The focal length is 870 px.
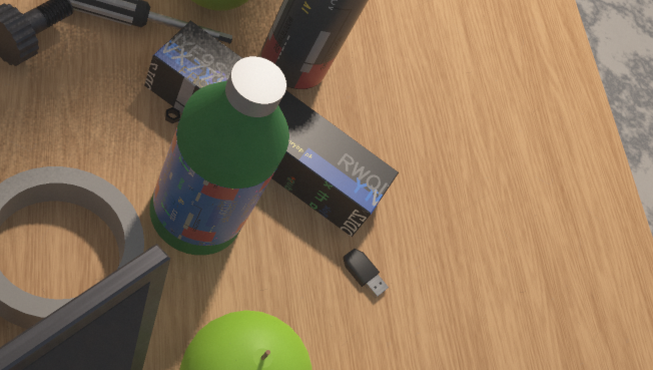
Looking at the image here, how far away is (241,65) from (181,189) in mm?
93

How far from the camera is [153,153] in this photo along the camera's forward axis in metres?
0.594

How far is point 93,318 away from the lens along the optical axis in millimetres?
307

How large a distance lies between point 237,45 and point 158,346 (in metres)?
0.247

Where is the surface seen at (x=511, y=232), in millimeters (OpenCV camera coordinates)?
(143, 36, 667)

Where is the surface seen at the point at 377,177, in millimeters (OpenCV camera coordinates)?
(35, -5, 601)

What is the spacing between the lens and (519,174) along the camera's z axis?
699mm

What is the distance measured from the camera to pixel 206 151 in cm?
47.5

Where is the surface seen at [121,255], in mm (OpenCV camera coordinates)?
(-127, 43, 538)

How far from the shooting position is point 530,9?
2.637 ft

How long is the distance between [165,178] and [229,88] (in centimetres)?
9.6

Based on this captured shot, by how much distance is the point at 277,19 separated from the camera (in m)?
0.625

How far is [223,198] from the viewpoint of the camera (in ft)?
1.648

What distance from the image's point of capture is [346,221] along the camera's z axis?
23.81 inches

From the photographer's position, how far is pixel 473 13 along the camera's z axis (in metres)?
0.774
